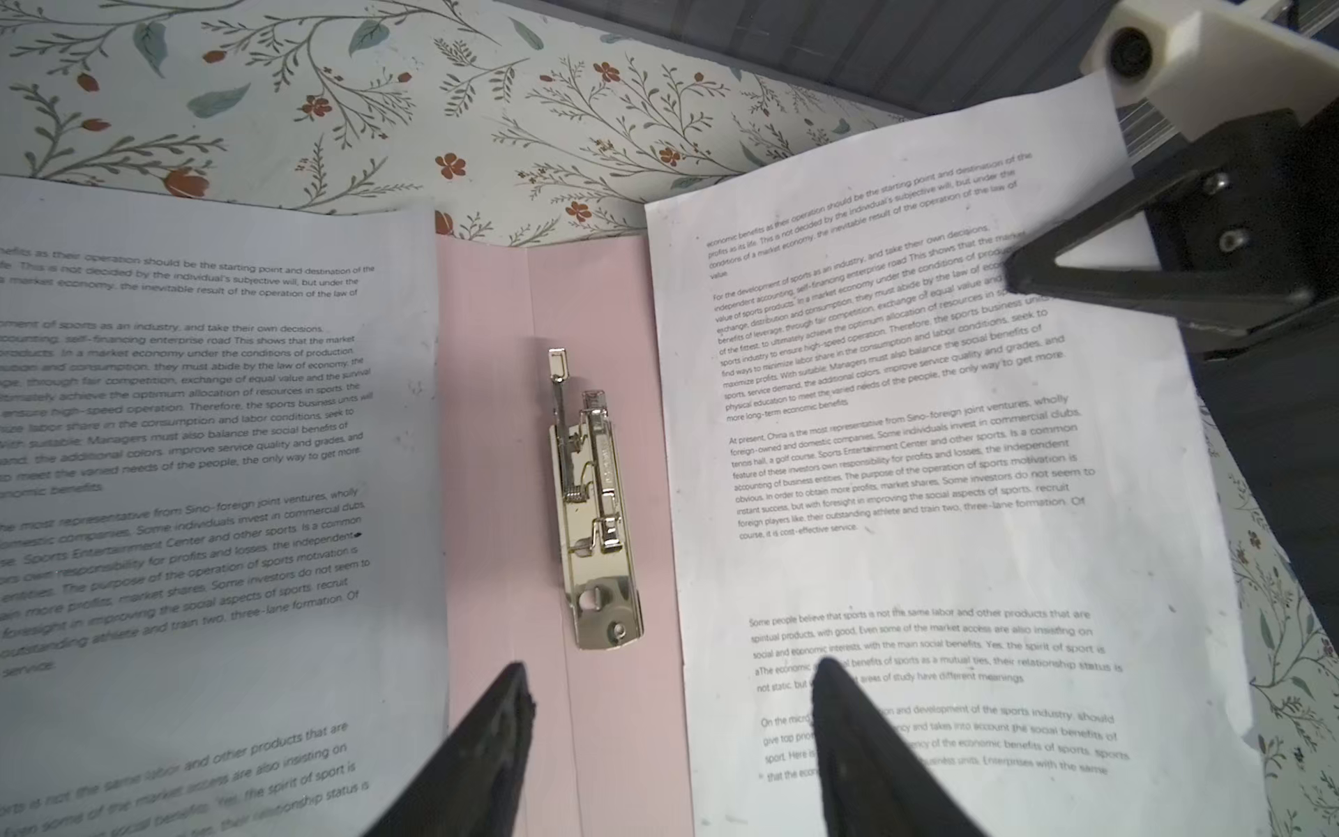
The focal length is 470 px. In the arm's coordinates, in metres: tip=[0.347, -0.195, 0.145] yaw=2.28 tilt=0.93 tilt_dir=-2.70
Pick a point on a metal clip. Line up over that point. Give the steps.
Metal clip: at (588, 492)
Where the gripper would land: (568, 667)
Gap right in the picture ≈ 0.002 m
Gap up in the picture ≈ 0.070 m
Picture right, in the arm's axes = (cos(yaw), sin(yaw)) = (cos(2.28), sin(2.28)) = (-0.651, 0.759)
Picture up, in the arm's axes = (-sin(yaw), cos(yaw)) = (-0.759, -0.651)
Move = gap right × picture right + gap up × picture up = 0.002 × (-0.651, 0.759) + 0.070 × (-0.759, -0.651) = (-0.054, -0.044) m
Goal = tip + move = (0.347, -0.195) + (-0.054, -0.044) = (0.293, -0.239) m
Length of the move = √((-0.054)² + (-0.044)²) = 0.070 m
Lined up before the move (within 0.02 m)? 0.070 ≥ 0.02, so no
